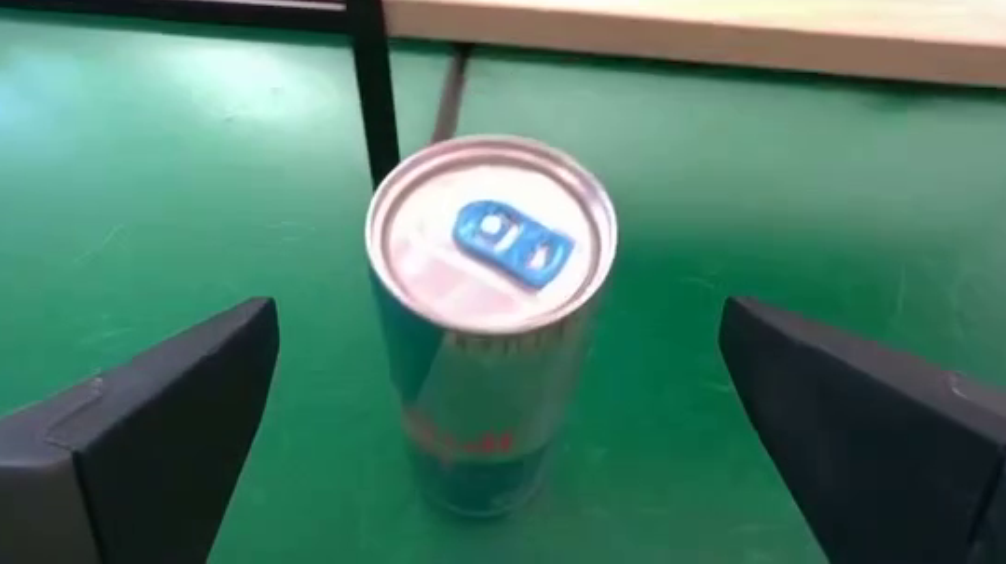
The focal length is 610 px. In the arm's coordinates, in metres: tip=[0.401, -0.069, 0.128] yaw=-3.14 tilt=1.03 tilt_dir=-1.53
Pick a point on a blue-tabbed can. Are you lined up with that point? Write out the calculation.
Blue-tabbed can: pixel (492, 321)
Where the gripper would land, going straight down: (514, 362)
Offset right in the picture ≈ -0.004 m
Offset up in the picture ≈ 0.004 m
Picture right, in the arm's axes = (cos(yaw), sin(yaw)) = (cos(-3.14), sin(-3.14)) = (-1.000, -0.002)
Picture up, in the arm's axes = (-sin(yaw), cos(yaw)) = (0.002, -1.000)
Move = offset right × picture right + offset up × picture up = -0.004 × (-1.000, -0.002) + 0.004 × (0.002, -1.000) = (0.004, -0.004) m
Target = tip + move = (0.401, -0.069) + (0.004, -0.004) = (0.405, -0.073) m
Distance to move = √(0.004² + (-0.004)²) = 0.006 m
Lined up (within 0.02 m)? 0.006 < 0.02, so yes
